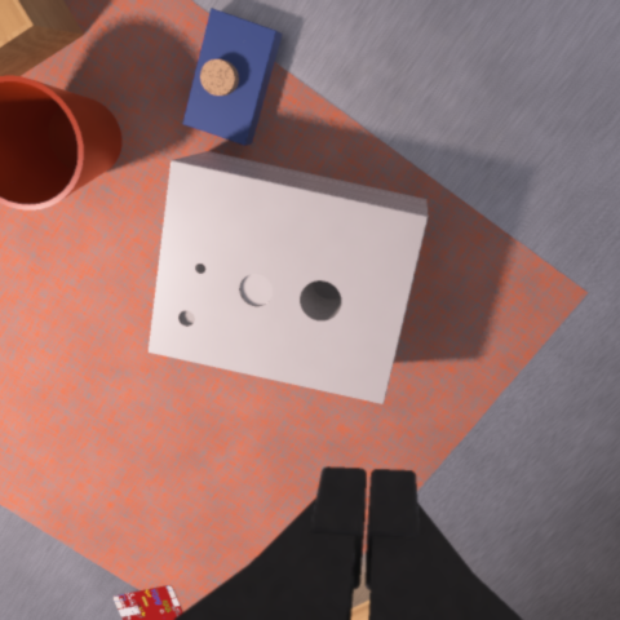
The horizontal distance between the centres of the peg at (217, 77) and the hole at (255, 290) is 0.127 m.
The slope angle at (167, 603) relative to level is 0°.
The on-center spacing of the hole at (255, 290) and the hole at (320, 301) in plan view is 0.040 m.
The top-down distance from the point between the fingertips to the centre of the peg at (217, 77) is 0.147 m.
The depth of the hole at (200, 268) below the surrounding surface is 0.006 m.
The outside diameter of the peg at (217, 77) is 0.021 m.
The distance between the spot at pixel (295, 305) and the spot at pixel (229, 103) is 0.137 m.
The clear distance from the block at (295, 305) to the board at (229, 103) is 0.011 m.
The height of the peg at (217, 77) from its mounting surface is 0.011 m.
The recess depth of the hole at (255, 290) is 0.003 m.
